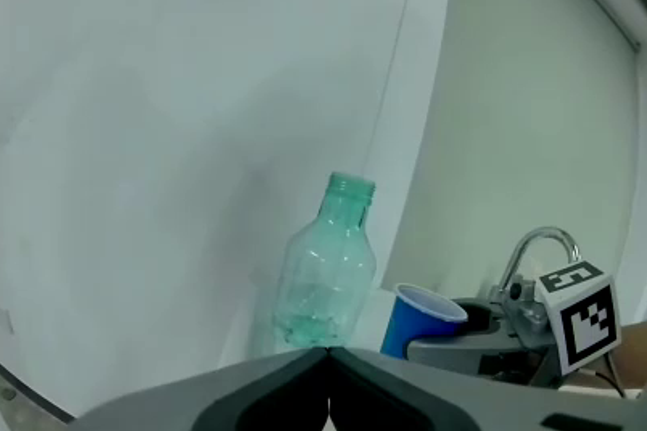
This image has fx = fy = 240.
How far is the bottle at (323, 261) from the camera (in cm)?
32.5
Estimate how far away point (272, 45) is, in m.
0.39
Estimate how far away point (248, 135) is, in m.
0.41
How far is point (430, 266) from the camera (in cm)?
61.2
